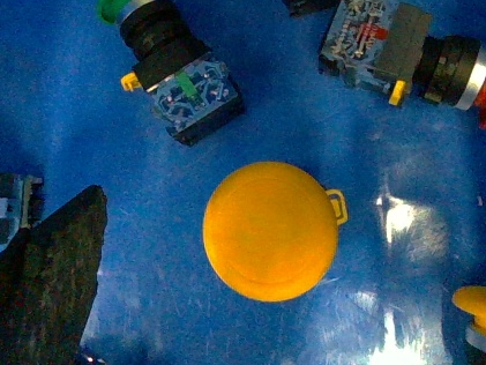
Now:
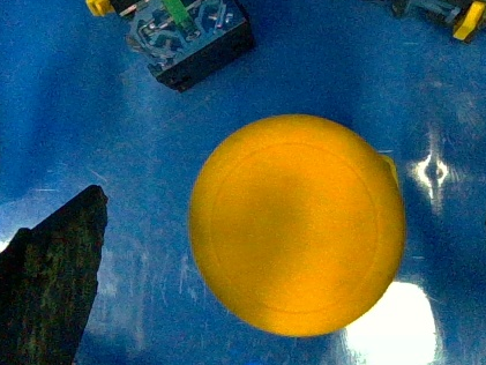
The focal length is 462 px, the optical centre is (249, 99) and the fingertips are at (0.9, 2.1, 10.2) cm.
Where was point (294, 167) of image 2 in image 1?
[269, 193]
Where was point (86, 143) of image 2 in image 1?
[115, 187]
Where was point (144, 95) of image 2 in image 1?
[162, 150]
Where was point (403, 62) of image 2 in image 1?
[355, 122]
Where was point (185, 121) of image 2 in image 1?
[193, 169]
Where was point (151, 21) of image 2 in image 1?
[169, 95]
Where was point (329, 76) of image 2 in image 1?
[301, 133]
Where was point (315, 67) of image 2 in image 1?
[290, 126]
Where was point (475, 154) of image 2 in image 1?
[409, 189]
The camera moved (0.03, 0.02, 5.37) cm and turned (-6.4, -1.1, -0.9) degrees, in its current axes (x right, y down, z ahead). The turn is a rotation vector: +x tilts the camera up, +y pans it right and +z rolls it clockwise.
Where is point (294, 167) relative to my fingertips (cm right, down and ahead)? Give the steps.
Same point in image 1: (269, 193)
Lens distortion: small
With the camera's turn undone = (269, 193) rotated by (6.4, 1.1, 0.9) degrees = (276, 141)
Disparity in y = 141 - 167 = -26 px
Pixels from centre = 141 - 99 = 42 px
Depth = (focal length · move down - pixels from centre · move ahead) / disparity = (462 · 0.02 - 42 · 5.37) / (-26) = (9.24 - 225.54) / (-26) = -216.3 / (-26) = 8.3 cm
Right of the camera = (x - centre x) · depth / focal length = (294 - 249) · 8.3 / 462 = 0.8 cm
Down from the camera = (y - centre y) · depth / focal length = (167 - 99) · 8.3 / 462 = 1.2 cm
From the fingertips = (right, down, depth) - fingertips = (0.8, 1.2, 8.3) - (0.9, 2.1, 10.2) = (-0.1, -0.9, -1.9) cm
Would closing now pinch that exact spot? maybe
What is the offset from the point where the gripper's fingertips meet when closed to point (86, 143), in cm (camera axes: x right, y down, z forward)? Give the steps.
Same point in image 1: (115, 187)
Lens distortion: small
With the camera's turn undone = (115, 187) rotated by (6.4, 1.1, 0.9) degrees = (125, 132)
Disparity in x = 125 - 86 = 39 px
Pixels from centre = 125 - 249 = -124 px
Depth = (focal length · move right - pixels from centre · move ahead) / disparity = (462 · 0.03 - (-124) · 5.37) / 39 = (13.86 - (-665.88)) / 39 = 679.74 / 39 = 17.4 cm
Right of the camera = (x - centre x) · depth / focal length = (86 - 249) · 17.4 / 462 = -6.1 cm
Down from the camera = (y - centre y) · depth / focal length = (143 - 99) · 17.4 / 462 = 1.7 cm
From the fingertips = (right, down, depth) - fingertips = (-6.1, 1.7, 17.4) - (0.9, 2.1, 10.2) = (-7.0, -0.4, 7.2) cm
Would closing now pinch that exact spot? no
